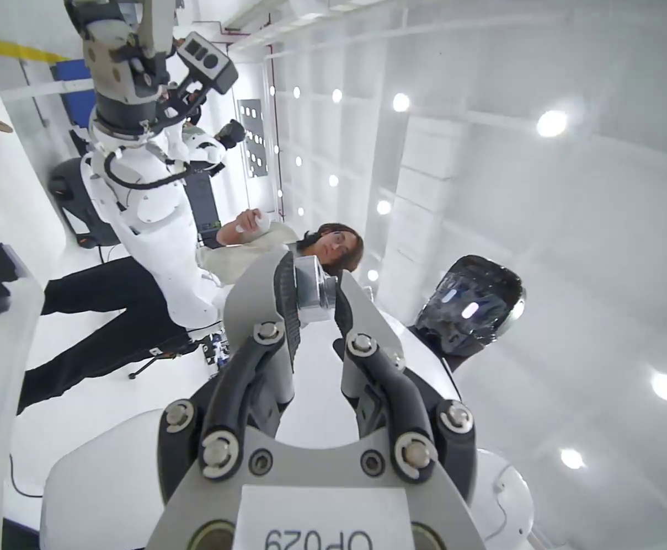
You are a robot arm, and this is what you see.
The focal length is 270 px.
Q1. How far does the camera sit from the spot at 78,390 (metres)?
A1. 1.475 m

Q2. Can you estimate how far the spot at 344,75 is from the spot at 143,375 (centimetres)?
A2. 604.4 cm

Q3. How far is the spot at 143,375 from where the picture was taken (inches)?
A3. 89.9 in

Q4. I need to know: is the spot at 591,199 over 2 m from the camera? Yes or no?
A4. Yes

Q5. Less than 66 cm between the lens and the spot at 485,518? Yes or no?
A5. Yes

